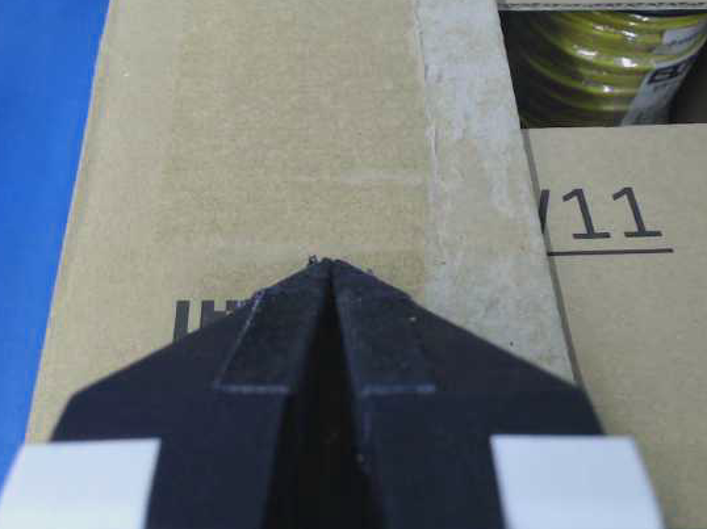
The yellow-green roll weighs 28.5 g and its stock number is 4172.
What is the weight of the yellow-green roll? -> 28.5 g
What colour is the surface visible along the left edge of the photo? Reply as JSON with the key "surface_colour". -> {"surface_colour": "blue"}
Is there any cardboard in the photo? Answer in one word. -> Yes
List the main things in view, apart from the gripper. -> cardboard boxes, a shiny yellow-green coil or roll
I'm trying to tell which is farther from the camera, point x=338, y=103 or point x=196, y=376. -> Point x=338, y=103.
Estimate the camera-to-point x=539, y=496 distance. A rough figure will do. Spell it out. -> Seven centimetres.
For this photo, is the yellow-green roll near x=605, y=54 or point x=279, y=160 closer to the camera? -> Point x=279, y=160.
